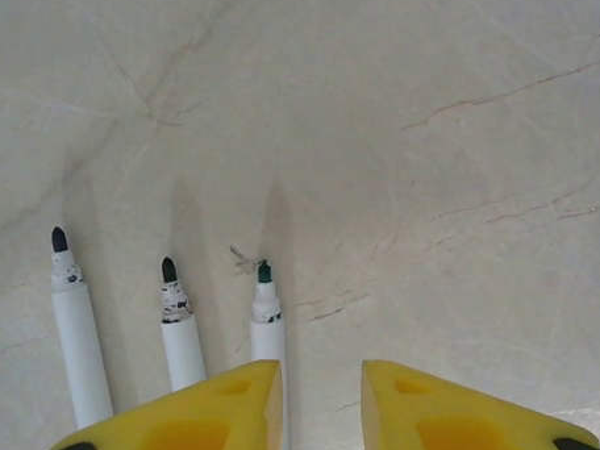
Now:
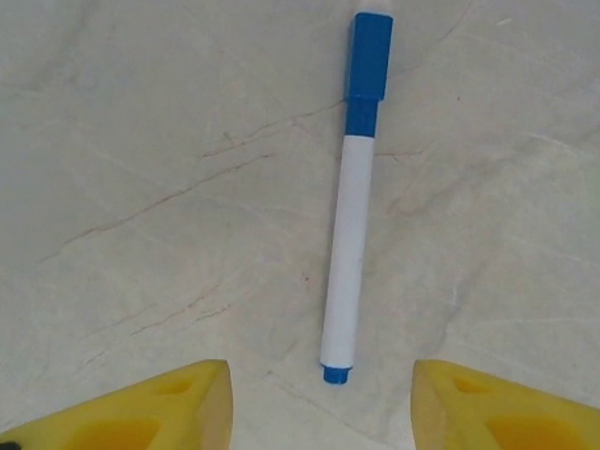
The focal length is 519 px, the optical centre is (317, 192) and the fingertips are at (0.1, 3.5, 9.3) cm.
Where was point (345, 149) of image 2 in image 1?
out of view
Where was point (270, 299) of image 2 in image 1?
out of view
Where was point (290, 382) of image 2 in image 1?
out of view
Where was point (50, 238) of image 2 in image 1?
[421, 104]
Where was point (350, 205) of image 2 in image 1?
out of view
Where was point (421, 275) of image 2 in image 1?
out of view
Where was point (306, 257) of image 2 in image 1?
out of view
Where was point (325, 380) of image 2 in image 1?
out of view
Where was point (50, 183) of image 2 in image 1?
[431, 43]
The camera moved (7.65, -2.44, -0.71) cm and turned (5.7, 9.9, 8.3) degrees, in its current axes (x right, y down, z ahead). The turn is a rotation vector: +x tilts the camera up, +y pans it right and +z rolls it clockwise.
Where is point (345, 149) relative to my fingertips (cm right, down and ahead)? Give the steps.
Match in image 1: out of view, so can't triangulate
Depth by eye ≈ 15.1 cm
Right of the camera = (x - centre x) * depth / focal length = (345 - 317) * 15.1 / 519 = 0.8 cm
Down from the camera = (y - centre y) * depth / focal length = (149 - 192) * 15.1 / 519 = -1.3 cm
Offset = (right, down, depth) - fingertips = (0.8, -1.3, 15.1) - (0.1, 3.5, 9.3) = (0.7, -4.8, 5.8) cm
Between the fingers? no
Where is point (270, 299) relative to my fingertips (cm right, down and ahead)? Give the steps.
Match in image 1: out of view, so can't triangulate
Depth by eye ≈ 15.5 cm
Right of the camera = (x - centre x) * depth / focal length = (270 - 317) * 15.5 / 519 = -1.4 cm
Down from the camera = (y - centre y) * depth / focal length = (299 - 192) * 15.5 / 519 = 3.2 cm
Offset = (right, down, depth) - fingertips = (-1.4, 3.2, 15.5) - (0.1, 3.5, 9.3) = (-1.5, -0.3, 6.2) cm
Between the fingers? no
